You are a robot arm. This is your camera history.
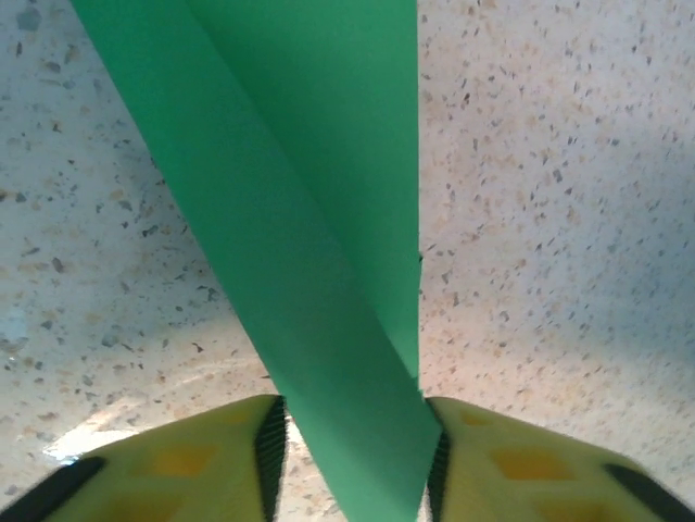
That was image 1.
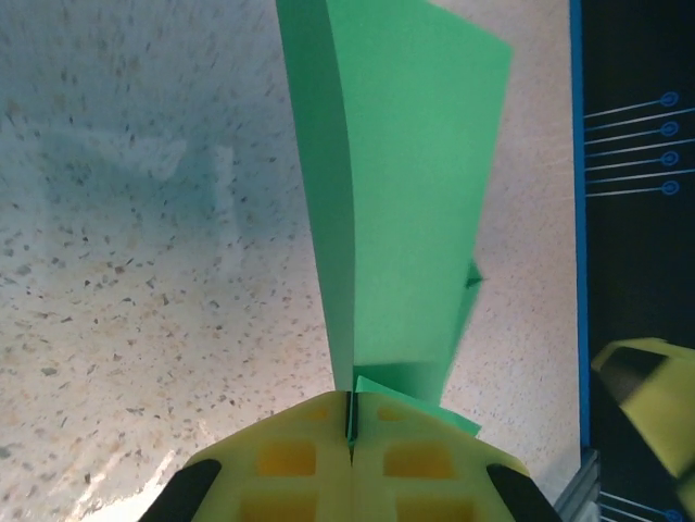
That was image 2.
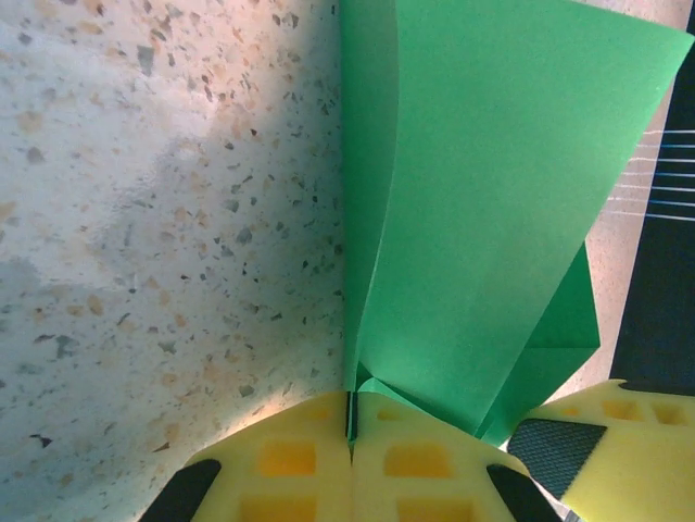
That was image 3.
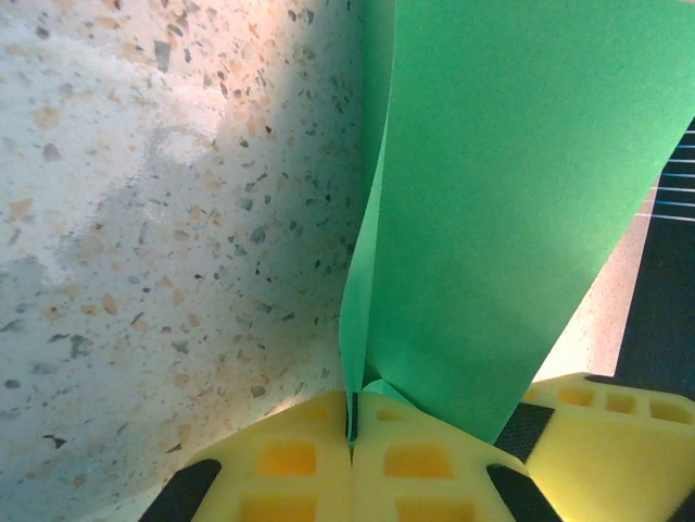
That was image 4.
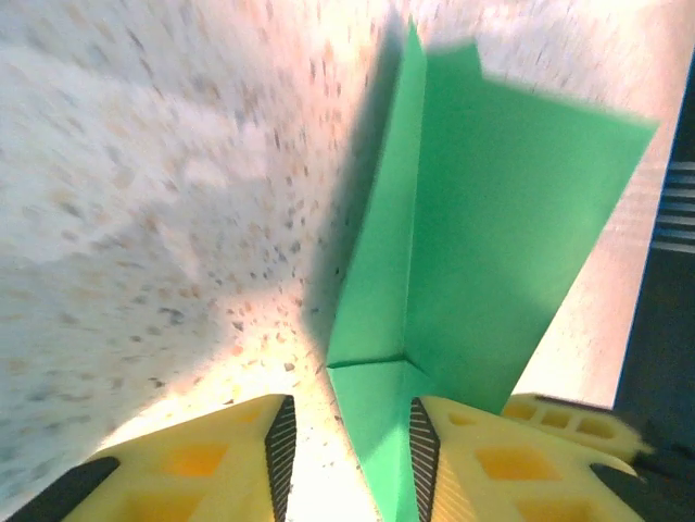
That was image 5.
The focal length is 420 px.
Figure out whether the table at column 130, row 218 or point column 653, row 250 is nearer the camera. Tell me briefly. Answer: The table at column 130, row 218, it seems.
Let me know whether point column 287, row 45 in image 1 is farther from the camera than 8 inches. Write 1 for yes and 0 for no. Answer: 0
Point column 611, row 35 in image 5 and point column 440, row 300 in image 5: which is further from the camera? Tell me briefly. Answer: Point column 611, row 35 in image 5, it's more distant.
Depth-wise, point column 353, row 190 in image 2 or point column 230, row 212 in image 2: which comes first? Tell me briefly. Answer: Pretty sure it's point column 353, row 190 in image 2.
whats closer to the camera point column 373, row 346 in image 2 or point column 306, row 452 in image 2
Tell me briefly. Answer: Point column 306, row 452 in image 2 is closest.
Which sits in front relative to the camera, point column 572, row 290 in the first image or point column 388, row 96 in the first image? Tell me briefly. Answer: Point column 388, row 96 in the first image is closest.
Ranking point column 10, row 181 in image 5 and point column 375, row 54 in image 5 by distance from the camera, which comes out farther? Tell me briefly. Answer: Looks like point column 375, row 54 in image 5.
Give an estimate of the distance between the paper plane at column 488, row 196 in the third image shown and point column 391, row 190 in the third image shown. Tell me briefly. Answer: ~0.8 inches
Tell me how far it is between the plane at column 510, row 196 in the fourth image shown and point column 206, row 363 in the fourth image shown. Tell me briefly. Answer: Close to 2.7 inches.
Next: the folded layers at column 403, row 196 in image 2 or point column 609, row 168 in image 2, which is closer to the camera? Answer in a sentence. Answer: That would be the folded layers at column 403, row 196 in image 2.
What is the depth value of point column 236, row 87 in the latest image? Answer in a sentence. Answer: Point column 236, row 87 in the latest image sits about 3.8 inches away.
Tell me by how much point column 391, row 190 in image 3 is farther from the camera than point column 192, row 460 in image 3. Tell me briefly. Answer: 1.1 inches farther.
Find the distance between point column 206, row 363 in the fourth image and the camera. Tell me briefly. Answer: 3.3 inches from the camera.
